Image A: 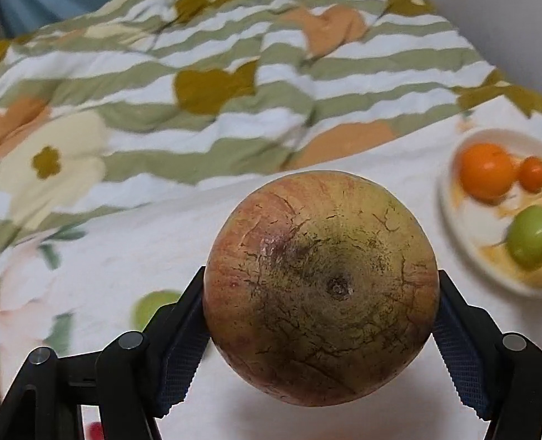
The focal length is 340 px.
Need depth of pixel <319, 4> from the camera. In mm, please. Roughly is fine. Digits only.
845

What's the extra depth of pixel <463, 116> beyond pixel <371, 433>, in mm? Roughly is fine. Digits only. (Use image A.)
152

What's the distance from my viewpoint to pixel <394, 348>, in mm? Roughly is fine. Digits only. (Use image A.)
79

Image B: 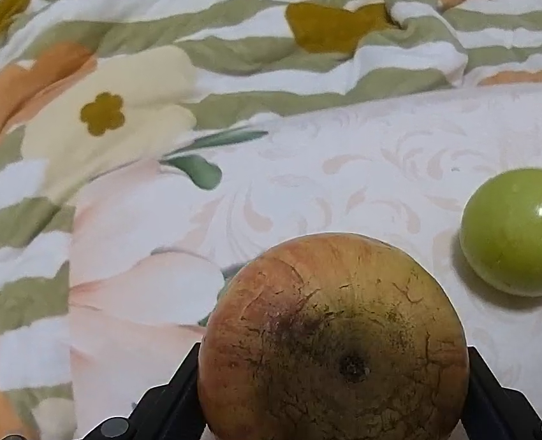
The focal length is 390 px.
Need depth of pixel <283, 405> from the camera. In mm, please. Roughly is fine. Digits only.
73

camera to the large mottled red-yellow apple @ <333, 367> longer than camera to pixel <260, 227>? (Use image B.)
no

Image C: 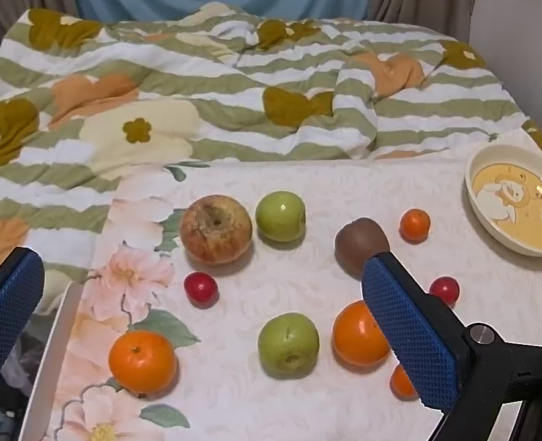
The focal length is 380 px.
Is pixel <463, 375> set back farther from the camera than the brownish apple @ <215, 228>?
no

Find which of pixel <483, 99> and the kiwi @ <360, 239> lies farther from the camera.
pixel <483, 99>

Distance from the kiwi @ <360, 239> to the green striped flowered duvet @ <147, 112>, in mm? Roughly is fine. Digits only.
638

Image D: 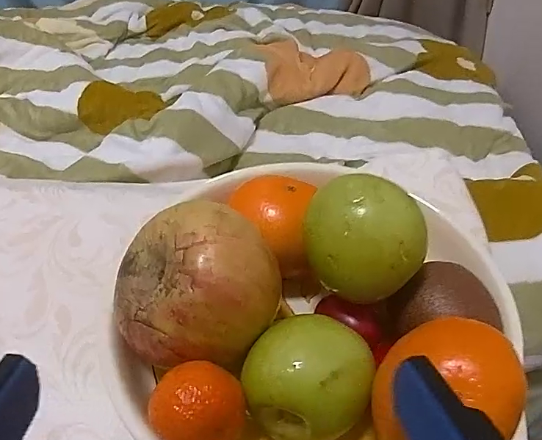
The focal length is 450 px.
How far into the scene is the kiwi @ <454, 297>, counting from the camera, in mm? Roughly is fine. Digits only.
186

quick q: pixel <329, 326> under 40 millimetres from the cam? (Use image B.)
no

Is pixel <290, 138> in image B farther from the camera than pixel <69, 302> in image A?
no

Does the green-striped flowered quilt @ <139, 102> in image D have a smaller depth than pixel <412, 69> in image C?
yes

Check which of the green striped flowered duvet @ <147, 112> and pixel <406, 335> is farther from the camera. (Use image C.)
green striped flowered duvet @ <147, 112>

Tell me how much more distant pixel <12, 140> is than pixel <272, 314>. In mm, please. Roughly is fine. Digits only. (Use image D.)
475

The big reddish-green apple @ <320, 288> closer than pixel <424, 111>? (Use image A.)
yes

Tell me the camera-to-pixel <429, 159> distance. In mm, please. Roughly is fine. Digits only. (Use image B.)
193

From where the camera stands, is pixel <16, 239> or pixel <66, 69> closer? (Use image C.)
pixel <16, 239>

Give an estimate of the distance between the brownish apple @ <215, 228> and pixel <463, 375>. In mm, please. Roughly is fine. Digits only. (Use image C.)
305

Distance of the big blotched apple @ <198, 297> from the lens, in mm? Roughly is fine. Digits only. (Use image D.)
157

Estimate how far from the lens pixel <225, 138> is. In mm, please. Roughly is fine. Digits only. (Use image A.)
535

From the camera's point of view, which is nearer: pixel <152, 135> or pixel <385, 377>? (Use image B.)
pixel <385, 377>

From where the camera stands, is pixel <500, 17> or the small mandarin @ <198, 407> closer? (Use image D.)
small mandarin @ <198, 407>

